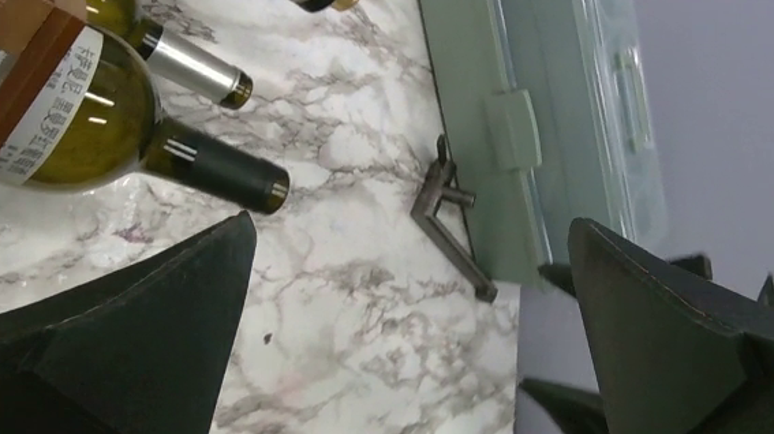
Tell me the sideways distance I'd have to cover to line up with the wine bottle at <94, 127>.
My estimate is 12.6 cm to the left.
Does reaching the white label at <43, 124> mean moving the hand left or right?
Easy: left.
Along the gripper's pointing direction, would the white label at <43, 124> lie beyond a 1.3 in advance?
yes
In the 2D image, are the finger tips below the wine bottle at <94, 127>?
Yes.
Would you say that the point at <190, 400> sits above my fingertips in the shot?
No.
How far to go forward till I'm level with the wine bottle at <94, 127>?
About 6.3 cm along the axis.
